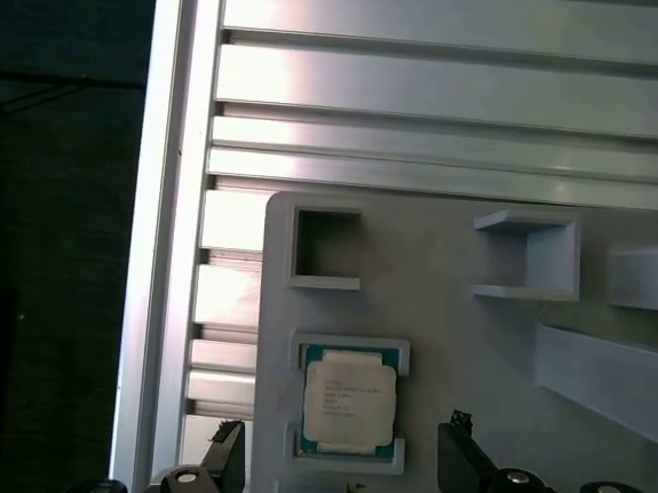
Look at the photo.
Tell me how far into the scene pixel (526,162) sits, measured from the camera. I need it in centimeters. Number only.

24.4

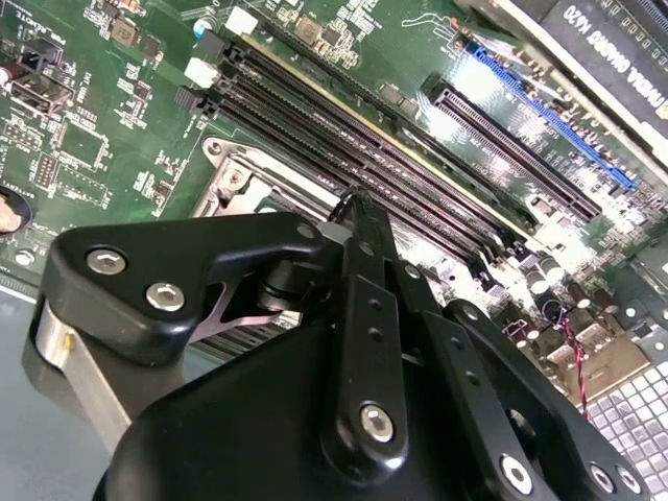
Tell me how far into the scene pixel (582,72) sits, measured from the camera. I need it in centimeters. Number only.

8.5

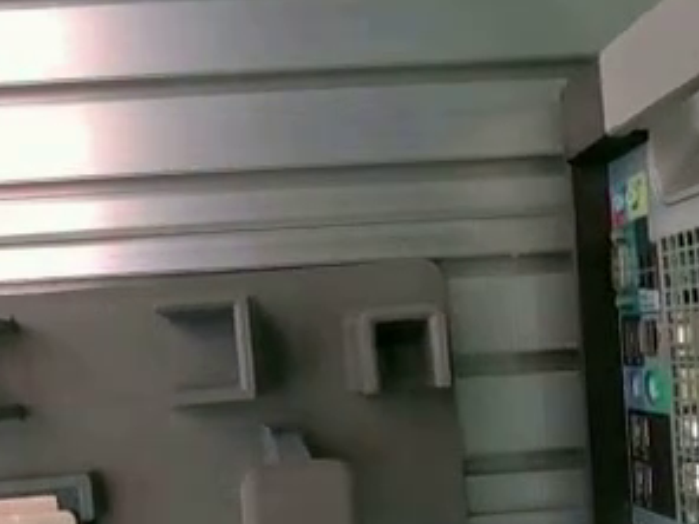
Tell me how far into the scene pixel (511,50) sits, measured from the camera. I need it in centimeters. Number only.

39.2

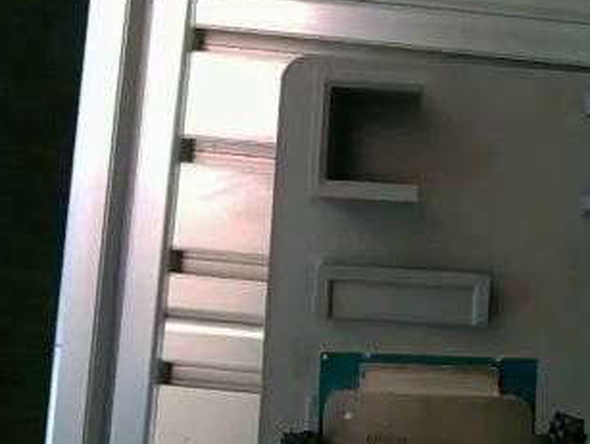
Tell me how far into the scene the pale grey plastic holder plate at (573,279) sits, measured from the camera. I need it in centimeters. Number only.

26.1

